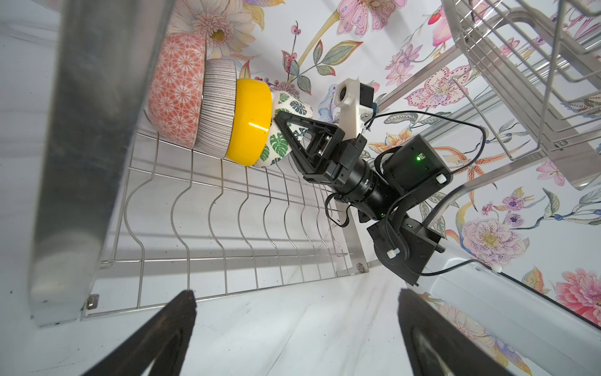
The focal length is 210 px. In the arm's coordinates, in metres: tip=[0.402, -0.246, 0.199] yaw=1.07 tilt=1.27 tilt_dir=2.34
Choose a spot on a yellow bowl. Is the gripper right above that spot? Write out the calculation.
Yellow bowl: pixel (253, 93)
Going straight down, the gripper lands at: (165, 336)
Offset right in the picture ≈ -0.021 m, ignoring height (the point only appears right of the landing spot because of the viewpoint)
Offset up in the picture ≈ 0.211 m
Picture right, in the arm's axes = (cos(yaw), sin(yaw)) = (cos(1.07), sin(1.07)) = (0.480, 0.877)
Picture up, in the arm's axes = (-sin(yaw), cos(yaw)) = (-0.877, 0.480)
Move = offset right × picture right + offset up × picture up = -0.021 × (0.480, 0.877) + 0.211 × (-0.877, 0.480) = (-0.195, 0.083) m
New position = tip + move = (0.402, -0.246) + (-0.195, 0.083) = (0.207, -0.163) m
Distance to move = √((-0.195)² + 0.083²) = 0.212 m
Lined up (within 0.02 m)? 0.212 ≥ 0.02, so no
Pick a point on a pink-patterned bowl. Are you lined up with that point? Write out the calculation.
Pink-patterned bowl: pixel (176, 85)
Going straight down, the gripper lands at: (165, 336)
Offset right in the picture ≈ -0.087 m, ignoring height (the point only appears right of the landing spot because of the viewpoint)
Offset up in the picture ≈ 0.162 m
Picture right, in the arm's axes = (cos(yaw), sin(yaw)) = (cos(1.07), sin(1.07)) = (0.480, 0.877)
Picture up, in the arm's axes = (-sin(yaw), cos(yaw)) = (-0.877, 0.480)
Move = offset right × picture right + offset up × picture up = -0.087 × (0.480, 0.877) + 0.162 × (-0.877, 0.480) = (-0.184, 0.001) m
New position = tip + move = (0.402, -0.246) + (-0.184, 0.001) = (0.218, -0.245) m
Distance to move = √((-0.184)² + 0.001²) = 0.184 m
Lined up (within 0.02 m)? 0.184 ≥ 0.02, so no
